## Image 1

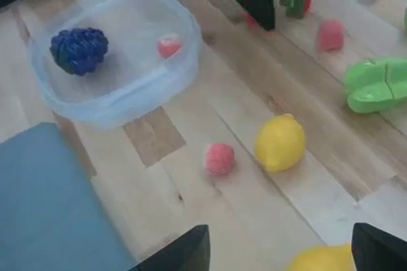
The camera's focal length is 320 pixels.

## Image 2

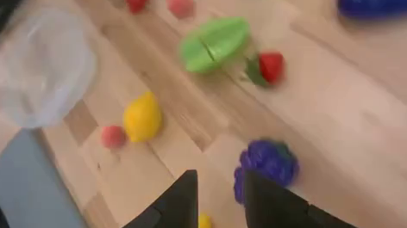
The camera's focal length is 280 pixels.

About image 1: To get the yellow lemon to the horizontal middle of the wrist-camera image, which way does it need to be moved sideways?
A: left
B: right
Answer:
A: left
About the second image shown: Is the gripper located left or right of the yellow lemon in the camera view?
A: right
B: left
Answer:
A: right
